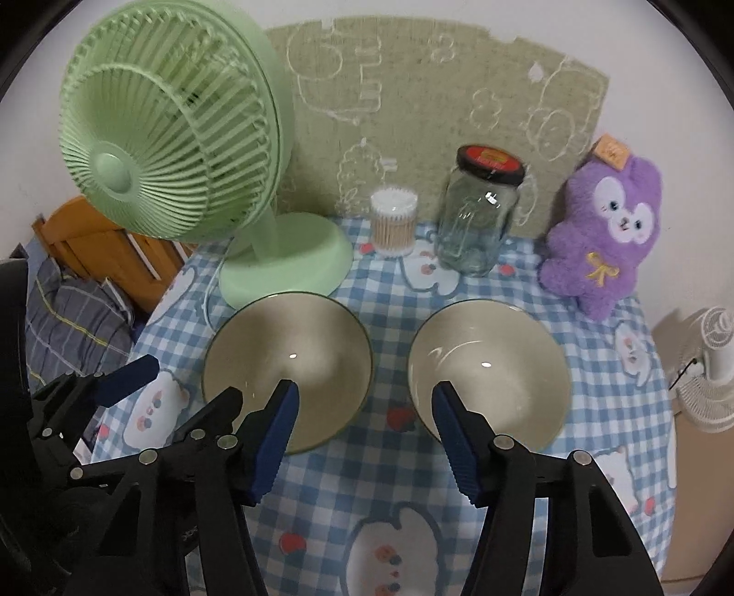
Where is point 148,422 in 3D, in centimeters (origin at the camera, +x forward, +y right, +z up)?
(21.6, -22.6, -11.2)

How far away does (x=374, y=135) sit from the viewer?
287mm

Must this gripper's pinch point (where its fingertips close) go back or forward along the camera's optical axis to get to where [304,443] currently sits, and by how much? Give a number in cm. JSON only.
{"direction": "forward", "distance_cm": 2.8}

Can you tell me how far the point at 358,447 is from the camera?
21.4cm

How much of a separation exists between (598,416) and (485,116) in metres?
0.348

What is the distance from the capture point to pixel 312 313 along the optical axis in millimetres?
223

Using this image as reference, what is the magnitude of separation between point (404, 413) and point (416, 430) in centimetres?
1.8

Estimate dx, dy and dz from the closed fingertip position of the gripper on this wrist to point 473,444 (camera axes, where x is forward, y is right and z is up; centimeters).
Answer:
(-5.9, 3.0, 0.0)

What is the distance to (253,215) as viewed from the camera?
0.182 metres

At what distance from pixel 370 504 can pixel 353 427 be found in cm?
6.8

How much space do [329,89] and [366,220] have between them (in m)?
0.191

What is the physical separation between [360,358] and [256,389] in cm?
9.5

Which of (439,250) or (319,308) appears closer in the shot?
(319,308)

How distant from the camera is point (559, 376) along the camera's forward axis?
17.3cm

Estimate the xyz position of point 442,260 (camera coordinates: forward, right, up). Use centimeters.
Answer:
(32.8, 9.4, 6.6)

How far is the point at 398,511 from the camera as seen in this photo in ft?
0.592

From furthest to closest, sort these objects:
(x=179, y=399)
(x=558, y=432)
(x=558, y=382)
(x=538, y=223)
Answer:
1. (x=538, y=223)
2. (x=179, y=399)
3. (x=558, y=382)
4. (x=558, y=432)

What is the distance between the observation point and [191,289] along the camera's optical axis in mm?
323

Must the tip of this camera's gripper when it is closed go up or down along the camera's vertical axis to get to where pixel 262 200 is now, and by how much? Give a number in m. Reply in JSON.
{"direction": "up", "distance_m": 0.114}

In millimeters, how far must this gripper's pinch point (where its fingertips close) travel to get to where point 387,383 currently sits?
122

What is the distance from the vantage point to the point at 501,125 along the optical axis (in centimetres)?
24.0

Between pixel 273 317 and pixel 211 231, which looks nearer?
pixel 211 231

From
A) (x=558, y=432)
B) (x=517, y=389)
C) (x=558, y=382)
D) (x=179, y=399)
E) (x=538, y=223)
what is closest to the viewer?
(x=558, y=432)

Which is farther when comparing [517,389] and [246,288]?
[246,288]

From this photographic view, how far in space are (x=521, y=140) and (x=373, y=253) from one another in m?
0.237

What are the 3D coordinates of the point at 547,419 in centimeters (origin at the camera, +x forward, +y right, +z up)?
(16.1, 13.1, -7.4)

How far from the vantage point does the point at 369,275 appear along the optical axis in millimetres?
321
